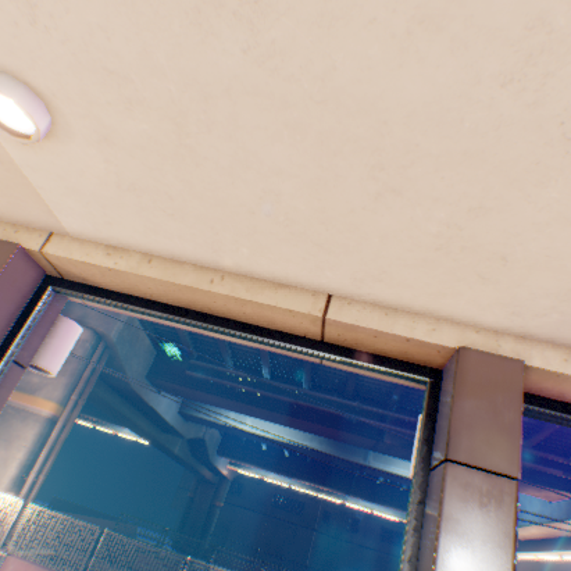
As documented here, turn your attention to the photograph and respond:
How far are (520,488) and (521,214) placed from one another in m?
20.4

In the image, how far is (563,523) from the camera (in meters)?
17.2

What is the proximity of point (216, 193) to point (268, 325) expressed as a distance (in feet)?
3.11

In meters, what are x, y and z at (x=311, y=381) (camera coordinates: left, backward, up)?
(-1.12, -18.69, -4.10)

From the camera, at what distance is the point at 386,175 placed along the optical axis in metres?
1.63

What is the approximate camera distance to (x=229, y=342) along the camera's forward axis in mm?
18183

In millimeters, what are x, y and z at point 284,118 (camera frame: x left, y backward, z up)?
(4, -1548, 567)

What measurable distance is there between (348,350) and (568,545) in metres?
22.2

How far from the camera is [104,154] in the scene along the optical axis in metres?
1.99

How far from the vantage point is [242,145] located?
1.70m

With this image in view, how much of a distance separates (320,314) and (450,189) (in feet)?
3.30

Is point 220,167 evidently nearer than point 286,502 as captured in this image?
Yes

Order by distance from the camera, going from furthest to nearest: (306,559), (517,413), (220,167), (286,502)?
1. (286,502)
2. (306,559)
3. (517,413)
4. (220,167)

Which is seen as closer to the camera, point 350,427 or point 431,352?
point 431,352

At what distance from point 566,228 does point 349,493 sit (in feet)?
117

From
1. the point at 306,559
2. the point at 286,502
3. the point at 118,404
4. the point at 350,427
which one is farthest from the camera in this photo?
the point at 286,502

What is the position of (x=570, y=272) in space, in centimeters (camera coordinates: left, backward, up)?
(-113, -177, 5)

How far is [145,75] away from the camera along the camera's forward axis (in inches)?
61.7

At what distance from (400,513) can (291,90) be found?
132 ft

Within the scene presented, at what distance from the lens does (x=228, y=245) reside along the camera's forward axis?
2.32m

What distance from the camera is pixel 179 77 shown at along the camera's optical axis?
1.53m

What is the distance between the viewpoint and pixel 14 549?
11.1 metres

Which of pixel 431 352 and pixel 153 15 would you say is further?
pixel 431 352
